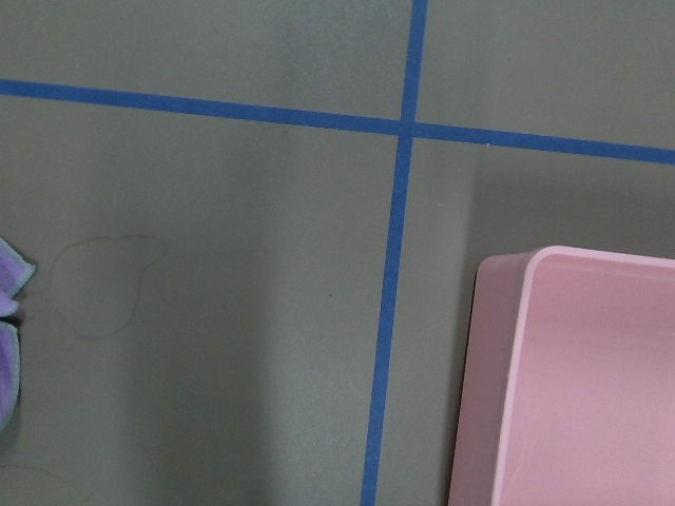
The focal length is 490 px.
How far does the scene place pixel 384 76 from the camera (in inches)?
13.00

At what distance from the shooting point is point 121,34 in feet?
1.07

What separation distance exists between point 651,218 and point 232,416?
1.056 ft

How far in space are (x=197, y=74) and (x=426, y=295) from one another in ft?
0.71

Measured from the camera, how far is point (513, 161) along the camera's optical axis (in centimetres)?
33.5

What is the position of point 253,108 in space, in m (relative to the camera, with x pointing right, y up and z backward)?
(-0.057, 0.097, -0.329)

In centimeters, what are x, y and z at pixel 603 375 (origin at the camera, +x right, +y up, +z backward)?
(18.5, -8.7, -34.0)

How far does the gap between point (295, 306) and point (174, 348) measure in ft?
0.29

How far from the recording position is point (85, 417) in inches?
13.19

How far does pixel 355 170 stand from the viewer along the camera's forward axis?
33.2cm

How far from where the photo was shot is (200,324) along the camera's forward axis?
33.4cm

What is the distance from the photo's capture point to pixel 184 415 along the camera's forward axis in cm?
33.6

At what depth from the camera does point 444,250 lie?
0.34 metres

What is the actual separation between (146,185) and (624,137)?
0.33 meters

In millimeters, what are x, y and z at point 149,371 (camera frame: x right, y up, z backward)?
(-130, -83, -335)

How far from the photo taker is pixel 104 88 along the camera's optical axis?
12.84 inches

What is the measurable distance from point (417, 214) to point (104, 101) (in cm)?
22.4

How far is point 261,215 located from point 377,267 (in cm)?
8.7
